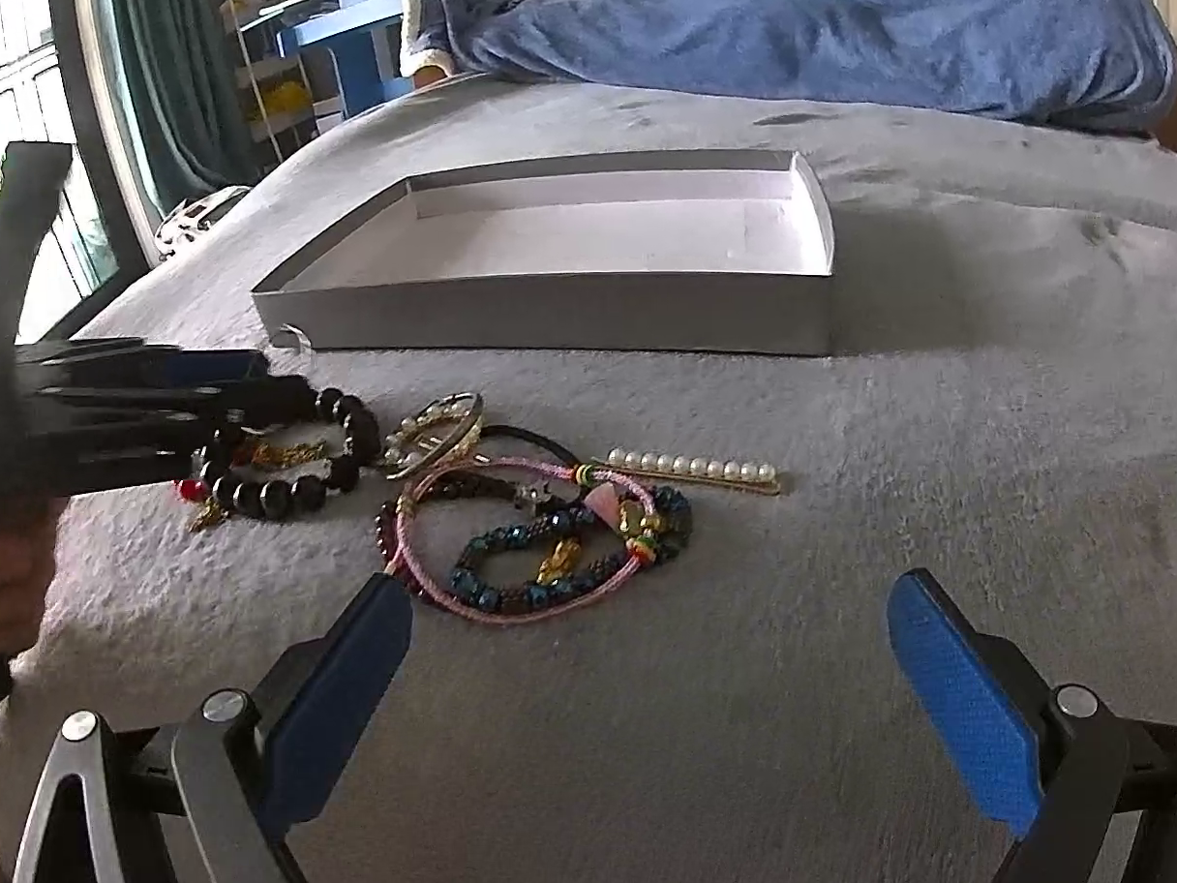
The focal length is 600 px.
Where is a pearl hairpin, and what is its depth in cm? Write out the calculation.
Position in the image: (735, 473)
Edge pixels: (607, 454), (779, 480)
Apparent size = √((779 − 607)² + (480 − 454)²) = 174 px
Real size ≈ 5.8 cm
Depth = focal length × real size / apparent size = 600 × 5.8 / 174 = 20.0 cm
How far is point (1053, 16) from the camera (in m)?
0.579
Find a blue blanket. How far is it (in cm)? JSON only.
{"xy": [971, 15], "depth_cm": 66.8}
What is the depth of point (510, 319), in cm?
24.8
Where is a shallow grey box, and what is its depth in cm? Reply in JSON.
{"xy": [712, 246], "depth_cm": 32.5}
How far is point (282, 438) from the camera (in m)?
0.230
